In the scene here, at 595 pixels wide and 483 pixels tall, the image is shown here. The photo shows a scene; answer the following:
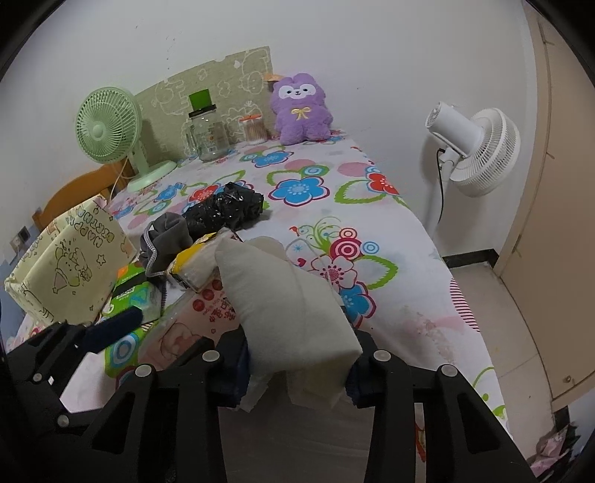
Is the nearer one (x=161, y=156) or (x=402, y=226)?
(x=402, y=226)

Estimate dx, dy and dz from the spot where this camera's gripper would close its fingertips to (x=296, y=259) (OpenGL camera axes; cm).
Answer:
(0.0, 3.2, -7.2)

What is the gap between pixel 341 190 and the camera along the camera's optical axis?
0.933ft

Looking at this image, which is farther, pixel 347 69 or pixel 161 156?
pixel 161 156

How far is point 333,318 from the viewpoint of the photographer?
83mm

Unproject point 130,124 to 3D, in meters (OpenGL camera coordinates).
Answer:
(-0.400, 0.315, -0.380)

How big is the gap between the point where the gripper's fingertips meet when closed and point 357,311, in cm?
4.8

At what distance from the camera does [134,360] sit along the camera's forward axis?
0.141 m

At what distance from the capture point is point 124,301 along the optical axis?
0.523ft

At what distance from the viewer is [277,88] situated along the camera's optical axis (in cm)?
47.5

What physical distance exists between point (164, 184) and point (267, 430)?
0.554 meters

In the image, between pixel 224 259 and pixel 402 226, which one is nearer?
pixel 224 259

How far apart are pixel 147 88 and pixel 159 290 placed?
71.0 cm

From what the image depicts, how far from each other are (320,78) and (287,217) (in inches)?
20.50

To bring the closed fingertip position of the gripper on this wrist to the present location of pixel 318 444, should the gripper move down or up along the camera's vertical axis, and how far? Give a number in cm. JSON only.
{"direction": "down", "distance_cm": 6.5}

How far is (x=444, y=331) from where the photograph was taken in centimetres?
12.5

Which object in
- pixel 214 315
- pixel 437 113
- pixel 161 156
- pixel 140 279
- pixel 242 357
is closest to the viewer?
pixel 242 357

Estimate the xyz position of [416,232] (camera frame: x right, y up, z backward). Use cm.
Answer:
(11.9, 2.2, -20.3)

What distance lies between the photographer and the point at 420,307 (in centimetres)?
14.3

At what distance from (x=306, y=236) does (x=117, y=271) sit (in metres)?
0.235

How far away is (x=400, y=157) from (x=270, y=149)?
0.443 meters

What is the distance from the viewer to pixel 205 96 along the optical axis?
42.7cm

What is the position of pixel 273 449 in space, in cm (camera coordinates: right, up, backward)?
(-1.2, -10.6, -9.1)

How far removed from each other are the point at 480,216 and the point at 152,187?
4.185 feet

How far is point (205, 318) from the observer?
0.465 feet

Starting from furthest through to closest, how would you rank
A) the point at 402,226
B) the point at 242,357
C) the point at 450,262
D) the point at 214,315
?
the point at 450,262, the point at 402,226, the point at 214,315, the point at 242,357

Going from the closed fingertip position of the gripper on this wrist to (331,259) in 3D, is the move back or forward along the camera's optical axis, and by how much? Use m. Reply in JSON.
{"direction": "forward", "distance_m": 0.065}
